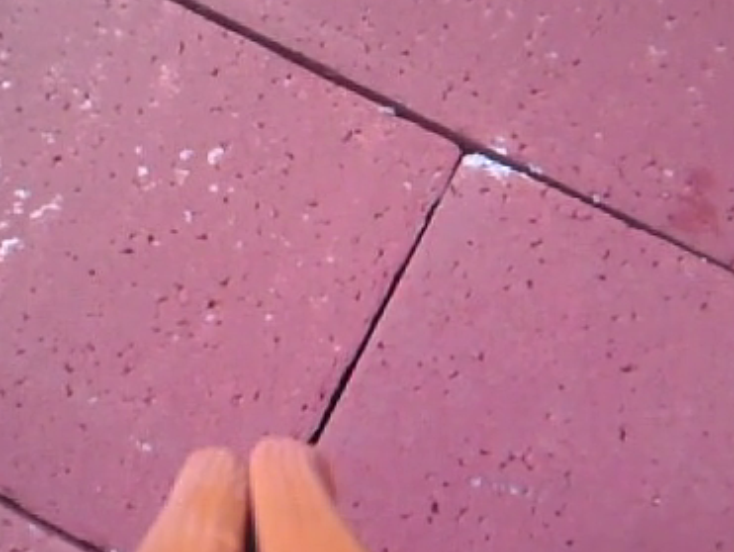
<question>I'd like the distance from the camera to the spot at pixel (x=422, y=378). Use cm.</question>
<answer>21.7 cm.</answer>
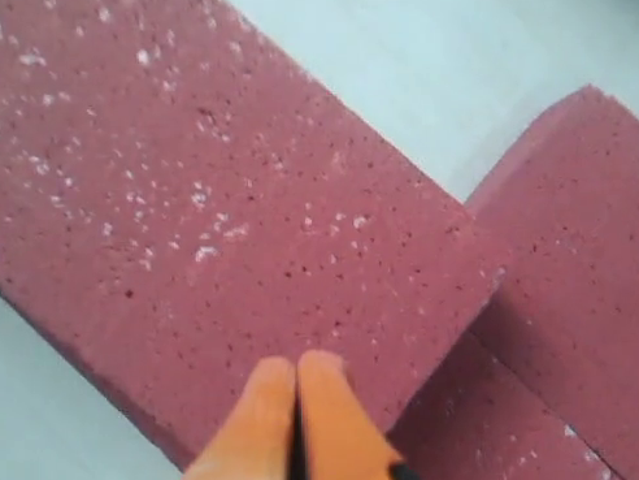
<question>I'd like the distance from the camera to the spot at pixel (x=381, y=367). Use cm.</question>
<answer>21.1 cm.</answer>
